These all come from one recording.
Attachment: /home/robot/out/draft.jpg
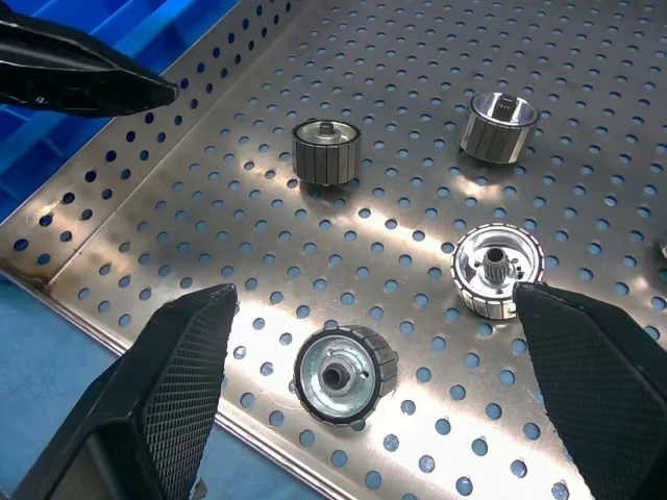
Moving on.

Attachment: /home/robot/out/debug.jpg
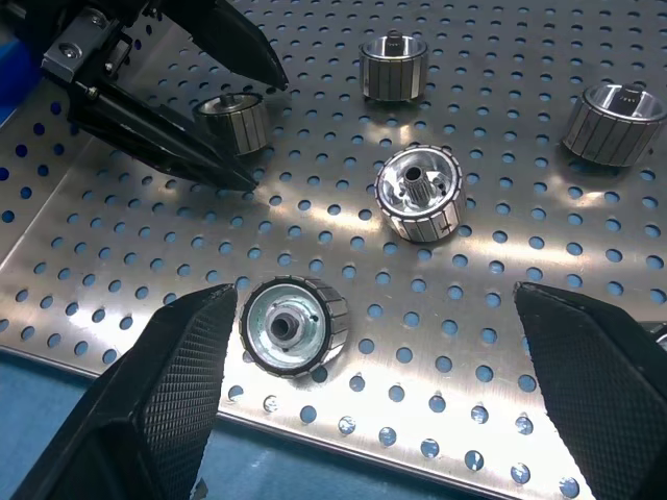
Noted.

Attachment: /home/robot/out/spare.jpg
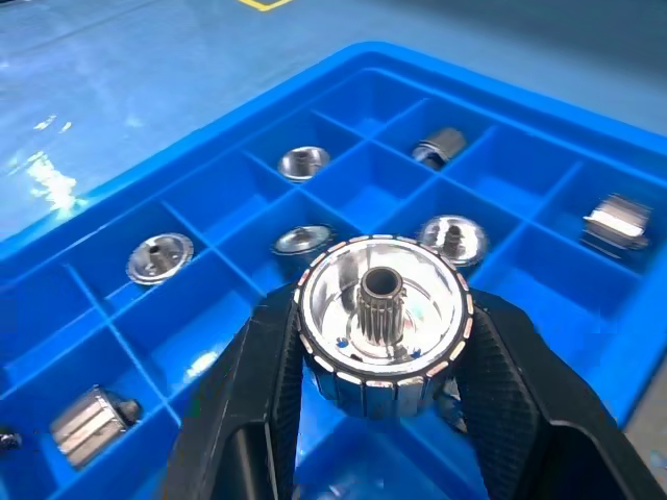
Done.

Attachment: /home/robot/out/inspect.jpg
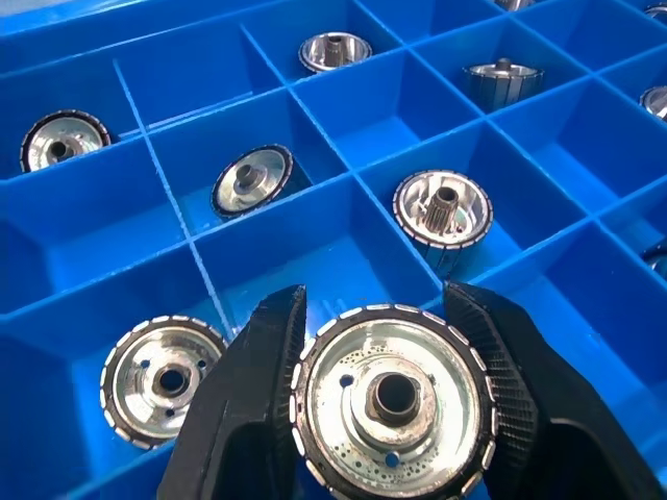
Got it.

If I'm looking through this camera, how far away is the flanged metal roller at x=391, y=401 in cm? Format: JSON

{"result_cm": 7.0}

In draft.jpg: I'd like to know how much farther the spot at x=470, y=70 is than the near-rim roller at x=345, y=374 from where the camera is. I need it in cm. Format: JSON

{"result_cm": 11.5}

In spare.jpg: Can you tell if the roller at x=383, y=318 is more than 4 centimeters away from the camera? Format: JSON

{"result": true}

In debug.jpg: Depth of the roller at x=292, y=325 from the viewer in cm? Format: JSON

{"result_cm": 15.1}

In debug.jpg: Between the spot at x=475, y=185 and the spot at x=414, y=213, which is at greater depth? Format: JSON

{"result": "spot at x=475, y=185"}

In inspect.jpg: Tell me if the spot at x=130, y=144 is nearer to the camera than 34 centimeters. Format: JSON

{"result": true}

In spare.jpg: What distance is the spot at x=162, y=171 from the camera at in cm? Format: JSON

{"result_cm": 20.4}

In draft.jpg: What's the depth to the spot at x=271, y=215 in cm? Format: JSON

{"result_cm": 23.5}

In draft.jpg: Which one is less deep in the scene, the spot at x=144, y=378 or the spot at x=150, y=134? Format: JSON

{"result": "spot at x=144, y=378"}

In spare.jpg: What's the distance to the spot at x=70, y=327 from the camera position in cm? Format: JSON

{"result_cm": 20.2}

